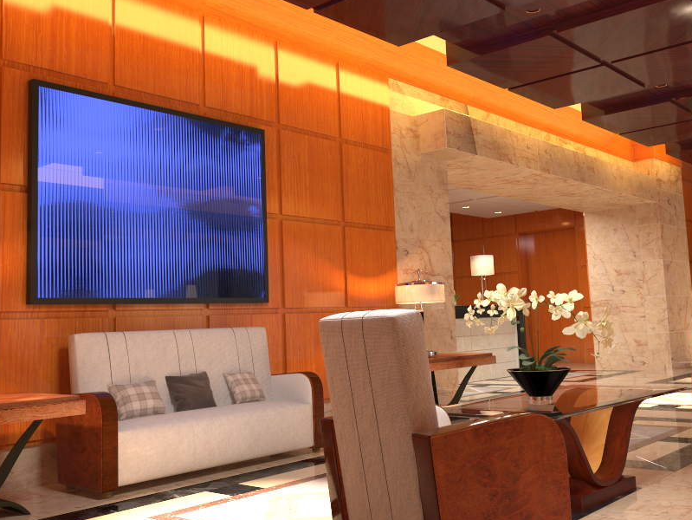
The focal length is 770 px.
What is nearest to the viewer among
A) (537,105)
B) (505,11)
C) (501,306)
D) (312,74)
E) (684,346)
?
(501,306)

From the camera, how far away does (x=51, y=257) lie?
16.3 feet

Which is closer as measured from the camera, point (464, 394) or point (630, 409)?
point (630, 409)

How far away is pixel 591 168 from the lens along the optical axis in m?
10.7

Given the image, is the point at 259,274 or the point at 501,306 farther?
the point at 259,274

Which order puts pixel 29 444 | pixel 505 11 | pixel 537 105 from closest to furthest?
pixel 29 444 → pixel 505 11 → pixel 537 105

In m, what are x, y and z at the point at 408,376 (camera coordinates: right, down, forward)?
(0.20, 0.37, 2.45)

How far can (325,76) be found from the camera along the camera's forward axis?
7165mm

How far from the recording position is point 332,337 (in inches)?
111

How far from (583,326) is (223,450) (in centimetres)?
243

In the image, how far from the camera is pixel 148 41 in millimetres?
5724

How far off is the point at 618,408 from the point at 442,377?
13.4ft

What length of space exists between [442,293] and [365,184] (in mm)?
1371

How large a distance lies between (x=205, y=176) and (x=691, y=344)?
1032 cm

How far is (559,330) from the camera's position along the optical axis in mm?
15498

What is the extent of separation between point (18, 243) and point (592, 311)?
1059 cm

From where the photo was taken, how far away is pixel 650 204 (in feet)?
41.6

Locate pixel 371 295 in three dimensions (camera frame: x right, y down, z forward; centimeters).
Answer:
(24, 34, 739)

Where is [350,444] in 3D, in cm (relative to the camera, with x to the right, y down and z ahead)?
(2, 67, 280)

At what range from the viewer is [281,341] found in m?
6.47

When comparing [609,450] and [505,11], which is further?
[505,11]

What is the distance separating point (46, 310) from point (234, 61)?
2.59 meters

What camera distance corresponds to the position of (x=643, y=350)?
41.6ft
